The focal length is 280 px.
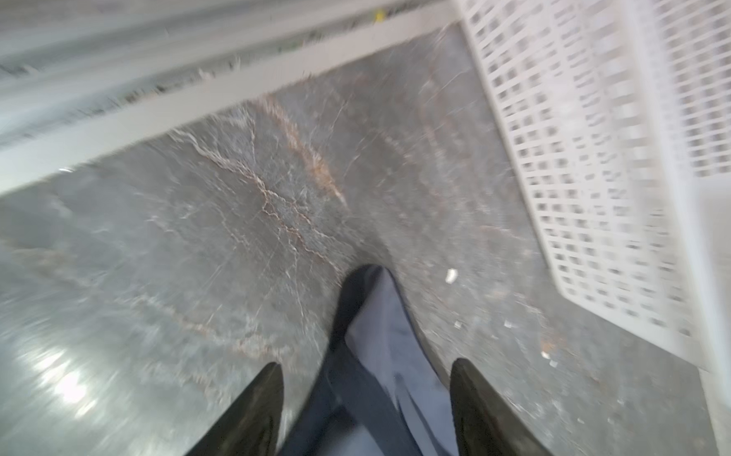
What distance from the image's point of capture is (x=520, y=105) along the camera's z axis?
0.200m

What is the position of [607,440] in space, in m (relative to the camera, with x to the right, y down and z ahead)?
(0.248, 0.204, 0.282)

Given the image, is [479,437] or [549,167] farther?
[549,167]

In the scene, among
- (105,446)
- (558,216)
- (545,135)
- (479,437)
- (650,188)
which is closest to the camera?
(479,437)

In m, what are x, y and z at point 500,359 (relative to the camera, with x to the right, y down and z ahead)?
(0.107, 0.098, 0.219)

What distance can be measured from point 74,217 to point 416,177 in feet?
0.573

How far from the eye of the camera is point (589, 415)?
0.885 ft

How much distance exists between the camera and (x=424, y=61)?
0.195m

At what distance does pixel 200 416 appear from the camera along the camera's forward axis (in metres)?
0.132

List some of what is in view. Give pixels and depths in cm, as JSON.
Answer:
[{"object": "dark-trimmed strap", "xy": [384, 322], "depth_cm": 17.6}, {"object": "white perforated plastic basket", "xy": [572, 159], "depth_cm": 18.3}]

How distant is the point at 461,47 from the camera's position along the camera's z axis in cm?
20.9

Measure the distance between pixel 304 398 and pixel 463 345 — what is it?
0.117 metres

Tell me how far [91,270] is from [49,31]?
0.095 m

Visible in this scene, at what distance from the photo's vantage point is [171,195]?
0.427 feet

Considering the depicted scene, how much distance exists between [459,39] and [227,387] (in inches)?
10.21

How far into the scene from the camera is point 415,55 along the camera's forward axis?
19.3 centimetres

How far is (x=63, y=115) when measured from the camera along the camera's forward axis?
0.380 feet

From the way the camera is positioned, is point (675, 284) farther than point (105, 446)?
Yes
